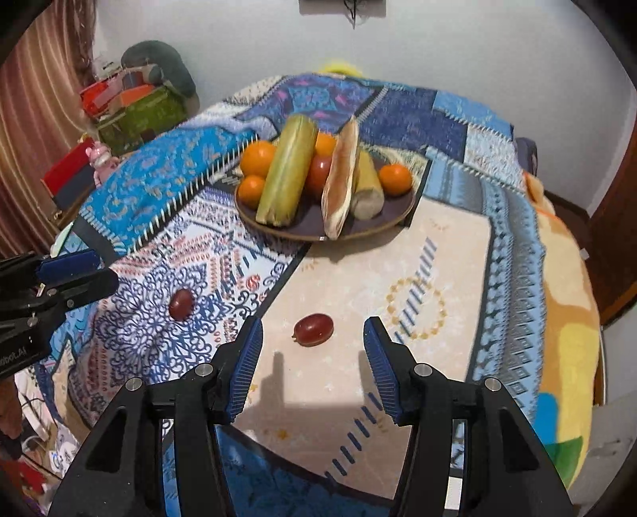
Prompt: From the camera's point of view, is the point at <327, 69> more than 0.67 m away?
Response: yes

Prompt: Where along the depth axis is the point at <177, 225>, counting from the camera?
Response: 0.256 m

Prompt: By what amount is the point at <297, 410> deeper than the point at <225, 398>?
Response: 0.073 m

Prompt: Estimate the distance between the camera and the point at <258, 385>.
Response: 0.152 m

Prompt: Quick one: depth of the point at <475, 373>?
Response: 0.146 m

